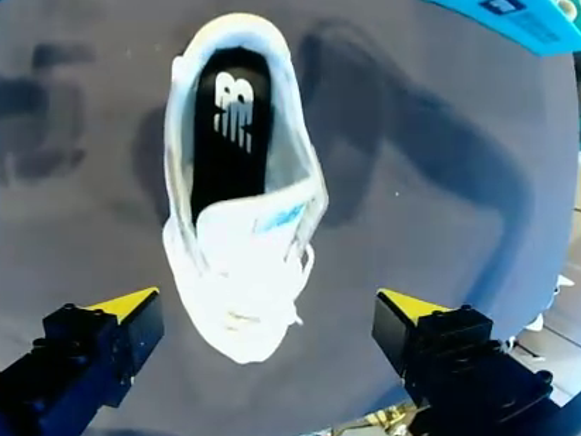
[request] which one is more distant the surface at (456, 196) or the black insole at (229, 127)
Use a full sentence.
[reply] Between the surface at (456, 196) and the black insole at (229, 127), the one lying at greater depth is the surface at (456, 196).
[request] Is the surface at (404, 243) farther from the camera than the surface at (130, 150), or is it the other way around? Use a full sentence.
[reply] Measured from the camera, the farther of the surface at (404, 243) and the surface at (130, 150) is the surface at (404, 243).
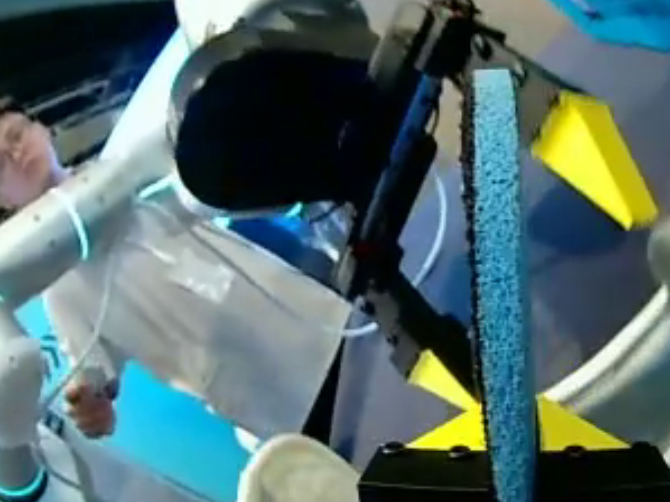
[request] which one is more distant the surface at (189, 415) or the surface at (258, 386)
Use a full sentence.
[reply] Between the surface at (189, 415) and the surface at (258, 386), the one lying at greater depth is the surface at (189, 415).
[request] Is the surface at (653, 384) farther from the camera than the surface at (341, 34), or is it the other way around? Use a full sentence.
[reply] Measured from the camera, the farther of the surface at (653, 384) and the surface at (341, 34) is the surface at (341, 34).
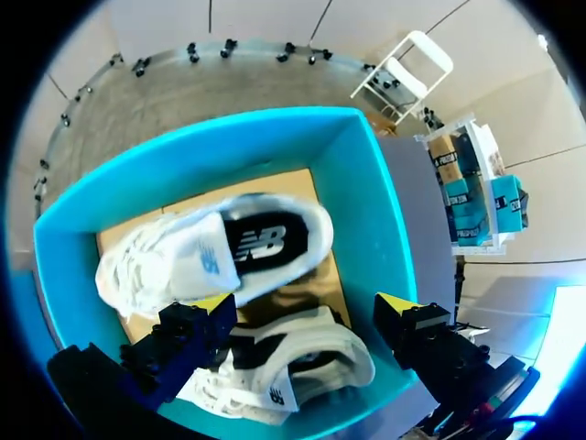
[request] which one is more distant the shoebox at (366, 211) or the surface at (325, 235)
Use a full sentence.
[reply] Between the shoebox at (366, 211) and the surface at (325, 235), the one lying at greater depth is the shoebox at (366, 211).
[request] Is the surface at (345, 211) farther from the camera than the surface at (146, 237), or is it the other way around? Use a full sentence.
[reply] Measured from the camera, the farther of the surface at (345, 211) and the surface at (146, 237) is the surface at (345, 211).
